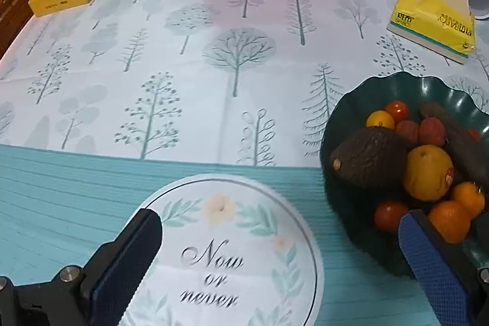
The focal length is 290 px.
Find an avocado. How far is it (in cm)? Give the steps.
Pixel: (367, 158)
Edge pixels: (362, 189), (375, 126)
Size in the image = √((375 - 362)² + (189 - 126)²) = 64 px
Actual size ≈ 5.6 cm
Distance from the camera = focal length × actual size / size in the image = 290 × 5.6 / 64 = 25.4 cm
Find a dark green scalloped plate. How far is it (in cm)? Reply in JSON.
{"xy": [422, 86], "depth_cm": 32.7}
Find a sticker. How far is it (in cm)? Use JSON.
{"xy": [448, 176], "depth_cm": 23.1}
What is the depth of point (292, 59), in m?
0.37
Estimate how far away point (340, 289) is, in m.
0.23
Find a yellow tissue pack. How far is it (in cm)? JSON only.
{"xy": [432, 22], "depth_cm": 35.7}
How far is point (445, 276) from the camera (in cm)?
7.0
